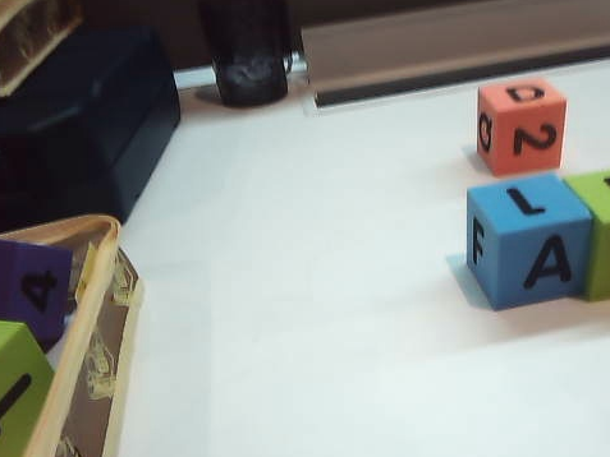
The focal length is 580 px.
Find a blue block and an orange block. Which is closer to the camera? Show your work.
Blue block: pixel (528, 224), depth ≈ 29.0 cm
Orange block: pixel (521, 125), depth ≈ 41.7 cm
Compare the depths: 29.0 < 41.7
Closer to the camera: blue block
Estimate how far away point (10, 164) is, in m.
0.373
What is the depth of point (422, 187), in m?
0.440
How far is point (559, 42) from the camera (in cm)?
68.3
